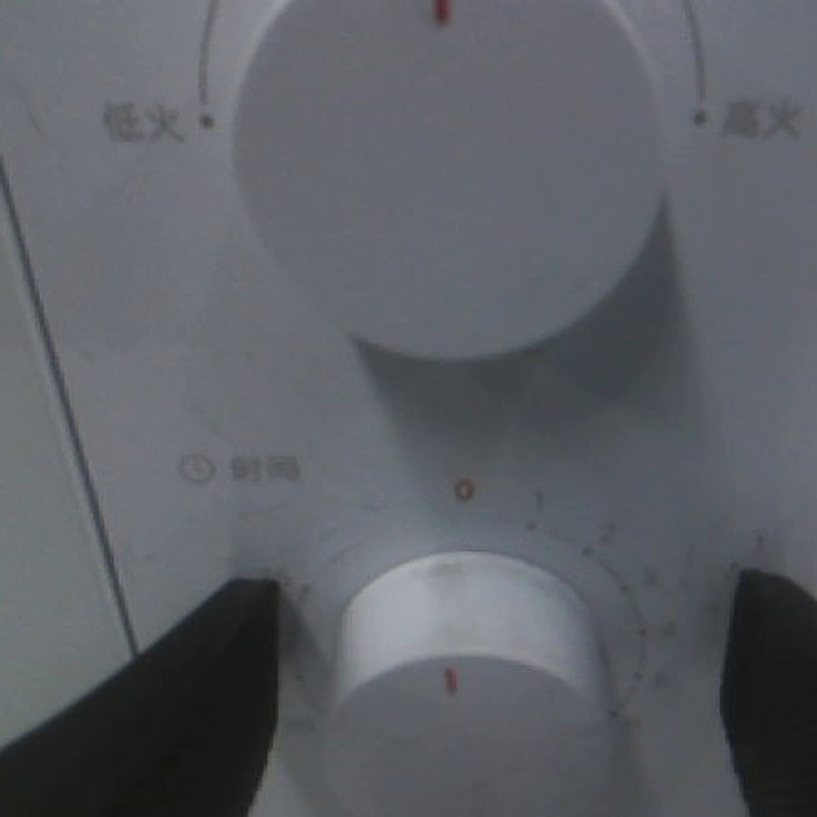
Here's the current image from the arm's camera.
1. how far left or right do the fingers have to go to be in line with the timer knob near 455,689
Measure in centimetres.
0.6 centimeters left.
